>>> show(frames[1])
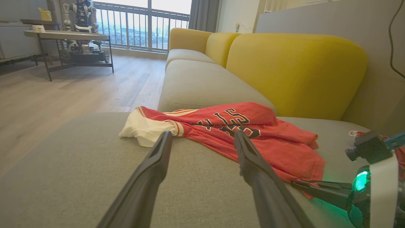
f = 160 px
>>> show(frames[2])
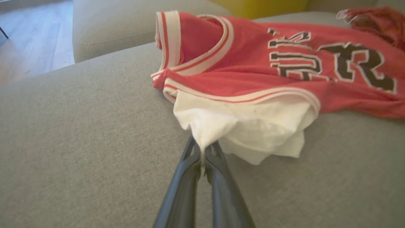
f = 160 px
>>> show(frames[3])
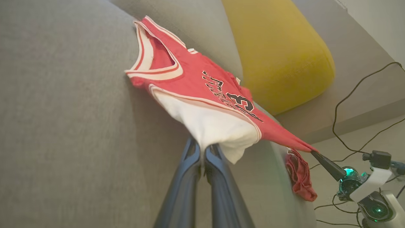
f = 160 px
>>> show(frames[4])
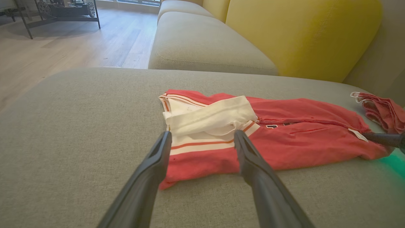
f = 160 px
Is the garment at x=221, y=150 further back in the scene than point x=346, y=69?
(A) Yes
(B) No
(B)
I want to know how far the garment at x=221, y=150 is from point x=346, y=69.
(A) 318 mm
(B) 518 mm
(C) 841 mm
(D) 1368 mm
(C)
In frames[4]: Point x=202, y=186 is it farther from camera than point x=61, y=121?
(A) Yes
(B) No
(B)
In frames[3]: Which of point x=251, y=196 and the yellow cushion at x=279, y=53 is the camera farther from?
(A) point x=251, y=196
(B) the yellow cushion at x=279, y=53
(B)
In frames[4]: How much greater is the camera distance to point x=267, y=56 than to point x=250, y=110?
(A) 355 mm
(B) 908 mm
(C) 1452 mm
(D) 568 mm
(D)
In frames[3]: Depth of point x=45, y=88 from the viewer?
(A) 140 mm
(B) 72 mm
(A)
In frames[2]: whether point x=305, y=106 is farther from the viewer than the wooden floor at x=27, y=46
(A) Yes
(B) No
(B)
